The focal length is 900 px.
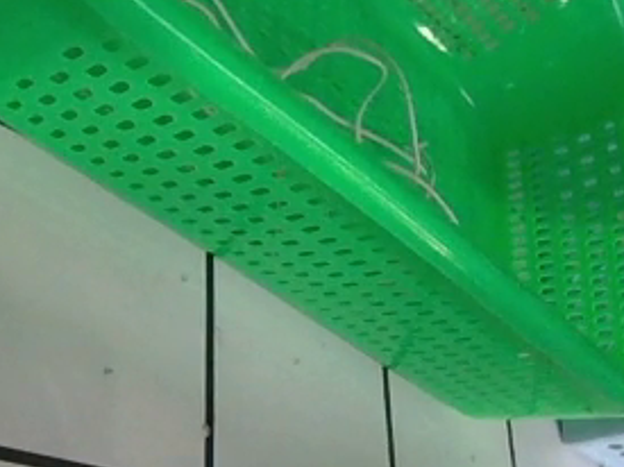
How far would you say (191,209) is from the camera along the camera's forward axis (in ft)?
0.896

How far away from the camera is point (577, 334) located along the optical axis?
27.8 centimetres

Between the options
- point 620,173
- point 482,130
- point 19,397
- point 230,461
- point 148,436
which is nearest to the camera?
point 19,397

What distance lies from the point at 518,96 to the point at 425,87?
5.6 centimetres

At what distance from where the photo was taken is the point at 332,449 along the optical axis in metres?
0.328

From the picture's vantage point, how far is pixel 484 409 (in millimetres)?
377

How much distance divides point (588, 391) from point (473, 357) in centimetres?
4.4

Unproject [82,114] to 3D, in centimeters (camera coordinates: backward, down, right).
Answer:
(-24.0, -3.2, -6.1)

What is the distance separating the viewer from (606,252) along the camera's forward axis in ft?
1.439

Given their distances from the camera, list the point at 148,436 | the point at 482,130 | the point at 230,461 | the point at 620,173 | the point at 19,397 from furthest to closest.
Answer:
the point at 482,130
the point at 620,173
the point at 230,461
the point at 148,436
the point at 19,397

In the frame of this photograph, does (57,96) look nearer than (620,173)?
Yes

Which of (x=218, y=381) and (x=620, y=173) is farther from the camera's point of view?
(x=620, y=173)

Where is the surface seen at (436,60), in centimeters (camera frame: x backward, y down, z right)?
(-49.4, -9.0, 6.5)

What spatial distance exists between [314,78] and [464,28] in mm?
124

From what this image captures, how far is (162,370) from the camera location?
277 mm

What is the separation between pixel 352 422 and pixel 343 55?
0.572 feet

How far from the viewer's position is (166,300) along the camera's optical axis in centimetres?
29.0

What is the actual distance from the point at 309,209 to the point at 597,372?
10.9 centimetres

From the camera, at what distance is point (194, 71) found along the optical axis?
189mm

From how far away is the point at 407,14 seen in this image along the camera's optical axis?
0.476 metres

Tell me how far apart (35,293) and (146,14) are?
4.09 inches

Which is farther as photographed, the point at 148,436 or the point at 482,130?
the point at 482,130

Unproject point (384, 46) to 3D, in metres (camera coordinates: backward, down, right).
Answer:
(-0.464, -0.092, 0.035)
